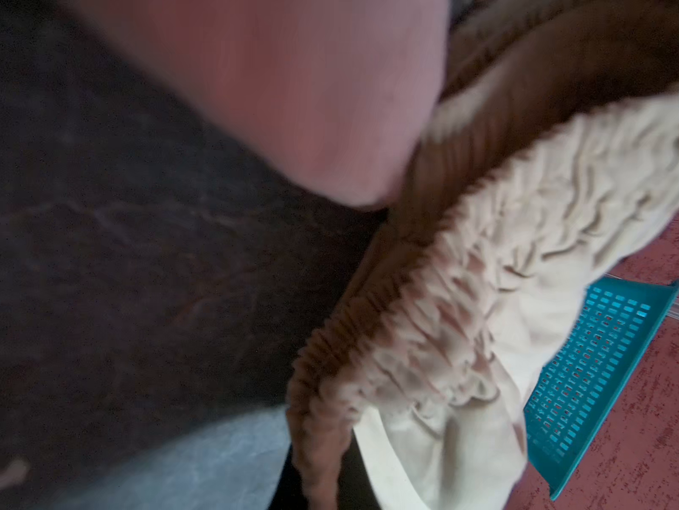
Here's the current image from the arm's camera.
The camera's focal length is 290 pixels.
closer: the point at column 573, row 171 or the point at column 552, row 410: the point at column 573, row 171
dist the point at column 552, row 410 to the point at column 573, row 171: 56 cm
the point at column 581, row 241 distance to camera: 7 cm
